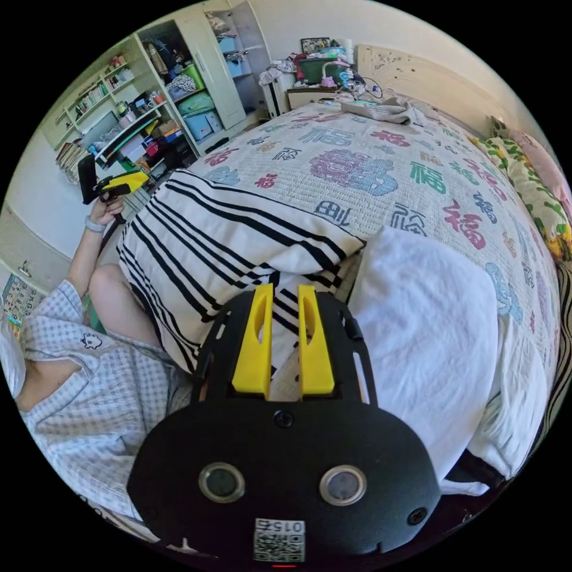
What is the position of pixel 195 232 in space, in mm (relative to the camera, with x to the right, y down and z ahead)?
(-166, -105, 272)

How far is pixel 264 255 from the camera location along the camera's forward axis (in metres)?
0.222

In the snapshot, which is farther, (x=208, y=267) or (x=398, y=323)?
(x=208, y=267)

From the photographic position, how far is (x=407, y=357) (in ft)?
0.348

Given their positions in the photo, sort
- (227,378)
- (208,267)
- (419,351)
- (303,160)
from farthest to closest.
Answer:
(303,160) > (208,267) > (419,351) > (227,378)

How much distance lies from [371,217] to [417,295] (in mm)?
158

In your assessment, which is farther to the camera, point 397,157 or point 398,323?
point 397,157

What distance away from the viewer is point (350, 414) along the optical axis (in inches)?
1.75

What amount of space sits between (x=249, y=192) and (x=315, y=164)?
149 millimetres

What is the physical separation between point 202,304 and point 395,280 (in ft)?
0.751

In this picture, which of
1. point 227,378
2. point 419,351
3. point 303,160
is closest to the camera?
point 227,378

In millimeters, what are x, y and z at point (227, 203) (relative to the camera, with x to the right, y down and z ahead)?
(-110, -164, 284)

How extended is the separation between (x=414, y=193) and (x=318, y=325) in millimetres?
325

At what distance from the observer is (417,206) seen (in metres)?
0.212

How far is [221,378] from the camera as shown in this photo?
0.198 feet

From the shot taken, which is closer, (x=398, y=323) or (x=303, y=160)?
(x=398, y=323)

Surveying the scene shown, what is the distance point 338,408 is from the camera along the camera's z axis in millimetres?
47

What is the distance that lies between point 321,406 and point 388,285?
4.67 inches

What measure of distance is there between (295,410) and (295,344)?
0.458 ft

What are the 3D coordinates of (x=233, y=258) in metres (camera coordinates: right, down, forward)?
(-0.074, -0.045, 0.231)

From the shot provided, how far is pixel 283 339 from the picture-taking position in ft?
0.622

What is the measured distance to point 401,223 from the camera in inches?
8.19

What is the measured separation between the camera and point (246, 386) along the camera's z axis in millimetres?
58
